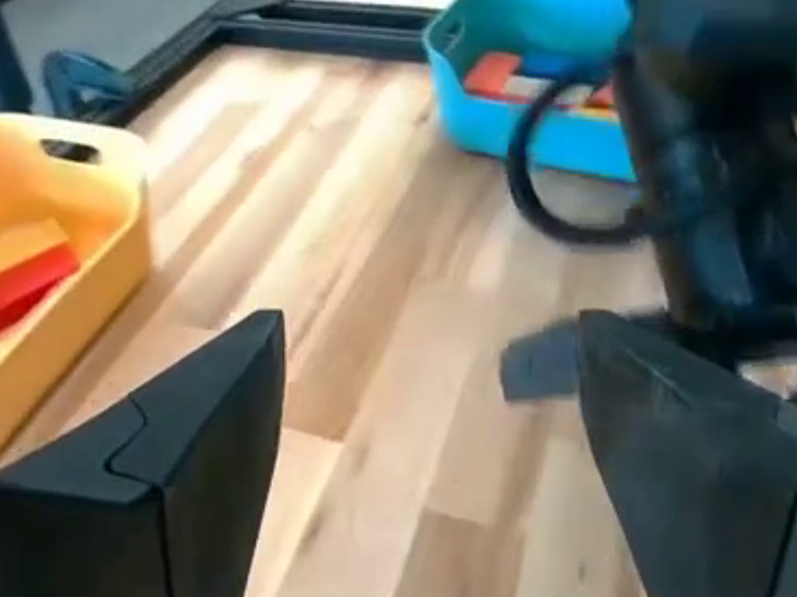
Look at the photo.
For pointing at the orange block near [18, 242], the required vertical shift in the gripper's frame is down.
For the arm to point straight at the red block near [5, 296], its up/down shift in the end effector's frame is 11.6 centimetres down.
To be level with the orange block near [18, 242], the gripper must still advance 30.7 centimetres.
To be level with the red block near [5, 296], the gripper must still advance 25.6 centimetres.
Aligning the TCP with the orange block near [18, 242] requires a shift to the left.
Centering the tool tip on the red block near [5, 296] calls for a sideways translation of 21.6 centimetres to the left.
